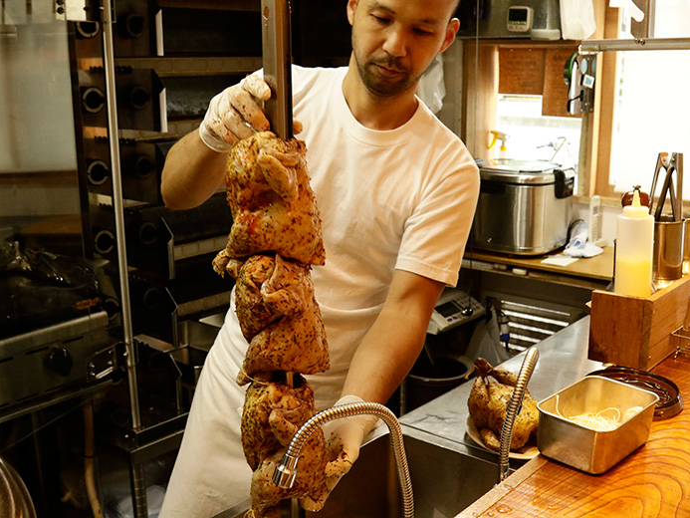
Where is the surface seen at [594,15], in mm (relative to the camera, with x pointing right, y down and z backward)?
(1328, -1293, -4076)

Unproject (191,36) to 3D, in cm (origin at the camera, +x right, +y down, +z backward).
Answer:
(-62, -90, -312)

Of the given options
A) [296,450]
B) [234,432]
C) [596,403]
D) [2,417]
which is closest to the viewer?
[296,450]

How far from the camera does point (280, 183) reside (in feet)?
3.55

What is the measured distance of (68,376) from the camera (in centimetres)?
248

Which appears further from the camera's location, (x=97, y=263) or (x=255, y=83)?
(x=97, y=263)

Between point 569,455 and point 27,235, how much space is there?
1.72 meters

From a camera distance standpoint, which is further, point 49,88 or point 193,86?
point 193,86

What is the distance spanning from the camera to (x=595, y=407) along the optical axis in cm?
159

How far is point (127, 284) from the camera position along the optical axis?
255 cm

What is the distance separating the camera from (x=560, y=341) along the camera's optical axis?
92.9 inches

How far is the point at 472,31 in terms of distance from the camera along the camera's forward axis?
4.04 metres

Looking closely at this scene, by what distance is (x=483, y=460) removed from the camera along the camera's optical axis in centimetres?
170

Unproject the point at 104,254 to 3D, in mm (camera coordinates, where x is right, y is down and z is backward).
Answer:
(-776, -14, -2493)

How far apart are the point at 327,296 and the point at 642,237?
2.53ft

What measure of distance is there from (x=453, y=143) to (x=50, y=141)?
1237mm

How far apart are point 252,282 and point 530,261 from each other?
301 cm

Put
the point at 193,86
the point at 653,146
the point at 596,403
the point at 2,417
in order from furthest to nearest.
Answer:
the point at 653,146 → the point at 193,86 → the point at 2,417 → the point at 596,403

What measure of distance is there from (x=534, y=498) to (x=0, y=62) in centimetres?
188

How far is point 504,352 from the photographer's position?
4059 mm

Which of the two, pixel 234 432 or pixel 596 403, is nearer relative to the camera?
pixel 596 403

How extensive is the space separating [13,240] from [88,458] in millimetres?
820

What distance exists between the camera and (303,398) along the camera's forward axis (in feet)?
3.79
